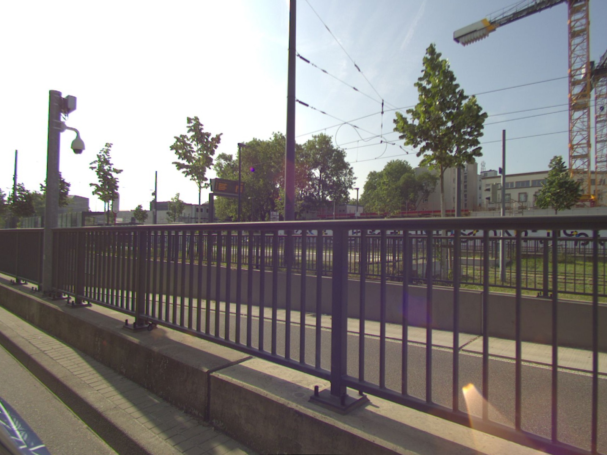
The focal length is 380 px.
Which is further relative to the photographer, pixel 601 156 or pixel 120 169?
pixel 601 156

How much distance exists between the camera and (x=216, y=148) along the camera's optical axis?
16019mm

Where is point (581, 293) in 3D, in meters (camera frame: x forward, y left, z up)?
(9.11, -6.72, -1.56)

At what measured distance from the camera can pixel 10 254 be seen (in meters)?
7.31

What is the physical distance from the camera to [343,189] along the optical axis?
70875 millimetres

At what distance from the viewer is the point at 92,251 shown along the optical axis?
459 centimetres

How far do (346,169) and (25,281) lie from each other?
7049 cm

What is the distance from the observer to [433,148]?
339 inches

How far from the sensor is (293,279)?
32.5 feet

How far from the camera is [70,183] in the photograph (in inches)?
1168

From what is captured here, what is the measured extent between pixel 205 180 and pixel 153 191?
124 ft

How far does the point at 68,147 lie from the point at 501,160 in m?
11.2

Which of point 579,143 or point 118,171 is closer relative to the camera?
point 118,171

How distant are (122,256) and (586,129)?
4588cm

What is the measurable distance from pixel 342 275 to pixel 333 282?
61 centimetres

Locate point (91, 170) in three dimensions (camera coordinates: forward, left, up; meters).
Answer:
(21.90, 12.23, 3.18)

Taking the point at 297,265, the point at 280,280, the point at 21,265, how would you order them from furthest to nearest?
the point at 297,265
the point at 280,280
the point at 21,265

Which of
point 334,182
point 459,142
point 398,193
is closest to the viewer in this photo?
point 459,142

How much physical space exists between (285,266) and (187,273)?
12.3ft

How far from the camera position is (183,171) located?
15224 mm

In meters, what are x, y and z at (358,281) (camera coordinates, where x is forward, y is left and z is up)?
(8.43, -1.23, -1.18)

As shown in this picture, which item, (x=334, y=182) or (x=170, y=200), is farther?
(x=334, y=182)

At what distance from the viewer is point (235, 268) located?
11527mm
